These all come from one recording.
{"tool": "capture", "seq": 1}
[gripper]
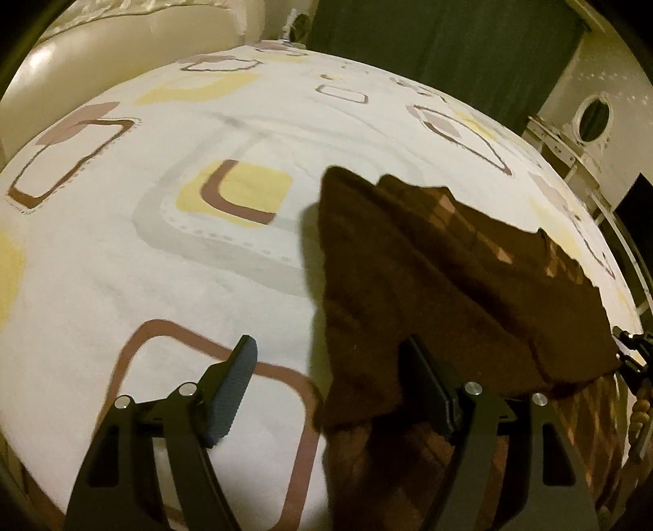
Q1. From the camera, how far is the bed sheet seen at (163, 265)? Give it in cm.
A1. Approx. 12.3 centimeters.

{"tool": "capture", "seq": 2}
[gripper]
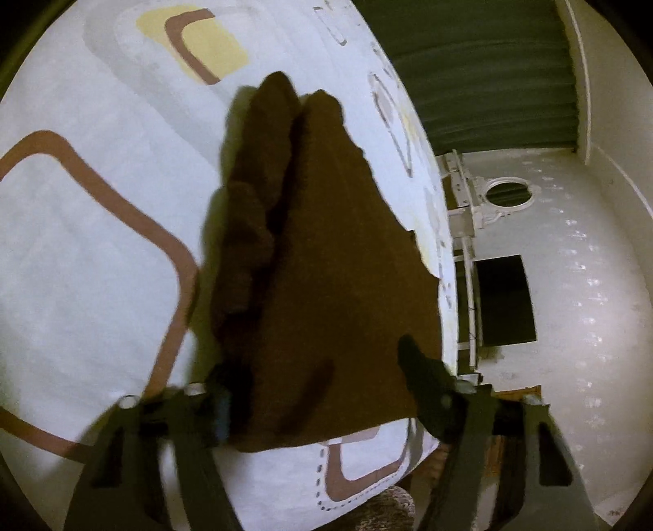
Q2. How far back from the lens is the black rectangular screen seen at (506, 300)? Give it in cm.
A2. Approx. 166.1 centimeters.

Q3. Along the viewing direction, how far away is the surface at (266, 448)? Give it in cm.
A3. Approx. 8.9 centimeters.

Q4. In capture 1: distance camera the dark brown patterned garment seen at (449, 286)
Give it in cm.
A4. Approx. 14.1 centimeters.

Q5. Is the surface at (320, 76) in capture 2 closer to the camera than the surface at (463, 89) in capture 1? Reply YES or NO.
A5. YES.

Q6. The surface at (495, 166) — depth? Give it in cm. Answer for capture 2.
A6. Approx. 249.6 centimeters.

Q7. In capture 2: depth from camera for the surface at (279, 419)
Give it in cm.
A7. Approx. 9.5 centimeters.

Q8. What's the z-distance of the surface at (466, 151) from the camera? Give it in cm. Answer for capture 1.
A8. Approx. 36.7 centimeters.

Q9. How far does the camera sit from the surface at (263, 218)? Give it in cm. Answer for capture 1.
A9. Approx. 15.9 centimeters.

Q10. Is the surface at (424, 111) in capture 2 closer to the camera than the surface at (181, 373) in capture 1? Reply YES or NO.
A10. NO.

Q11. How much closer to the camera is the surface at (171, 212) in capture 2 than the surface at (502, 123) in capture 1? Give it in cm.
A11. 179.9 centimeters.

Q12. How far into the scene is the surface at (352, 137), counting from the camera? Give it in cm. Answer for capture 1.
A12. Approx. 26.6 centimeters.

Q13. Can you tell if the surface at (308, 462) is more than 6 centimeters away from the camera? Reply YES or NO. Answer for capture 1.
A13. YES.

